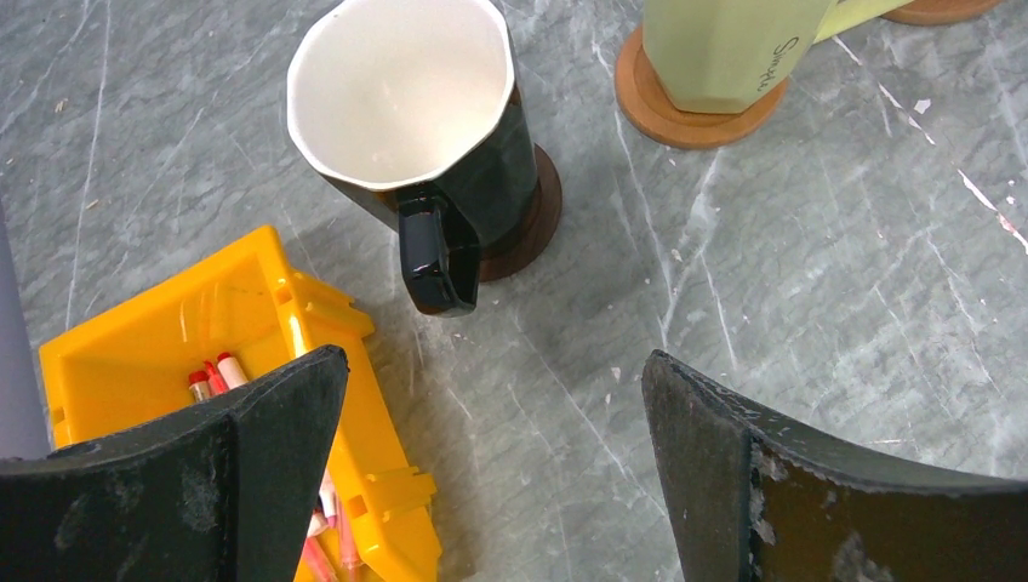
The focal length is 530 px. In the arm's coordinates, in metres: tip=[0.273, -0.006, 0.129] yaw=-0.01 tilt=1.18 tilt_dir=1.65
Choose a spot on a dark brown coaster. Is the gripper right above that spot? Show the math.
Dark brown coaster: pixel (537, 229)
Spot straight below the gripper: (547, 394)
Gap right in the image ≈ -0.004 m
Gap up in the image ≈ 0.085 m
Image right, in the arm's axes = (cos(yaw), sin(yaw)) = (cos(-0.01), sin(-0.01)) = (1.000, -0.010)
Image up, in the arm's axes = (-sin(yaw), cos(yaw)) = (0.010, 1.000)
Move = gap right × image right + gap up × image up = -0.004 × (1.000, -0.010) + 0.085 × (0.010, 1.000) = (-0.003, 0.085) m
Goal = tip + move = (0.273, -0.006) + (-0.003, 0.085) = (0.270, 0.079) m
Length of the move = √((-0.003)² + 0.085²) = 0.085 m
Lined up (within 0.02 m)? 0.085 ≥ 0.02, so no
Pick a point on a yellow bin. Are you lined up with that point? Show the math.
Yellow bin: pixel (240, 306)
Spot straight below the gripper: (547, 394)
Gap right in the image ≈ -0.142 m
Gap up in the image ≈ 0.038 m
Image right, in the arm's axes = (cos(yaw), sin(yaw)) = (cos(-0.01), sin(-0.01)) = (1.000, -0.010)
Image up, in the arm's axes = (-sin(yaw), cos(yaw)) = (0.010, 1.000)
Move = gap right × image right + gap up × image up = -0.142 × (1.000, -0.010) + 0.038 × (0.010, 1.000) = (-0.142, 0.039) m
Goal = tip + move = (0.273, -0.006) + (-0.142, 0.039) = (0.131, 0.033) m
Length of the move = √((-0.142)² + 0.039²) = 0.147 m
Lined up (within 0.02 m)? 0.147 ≥ 0.02, so no
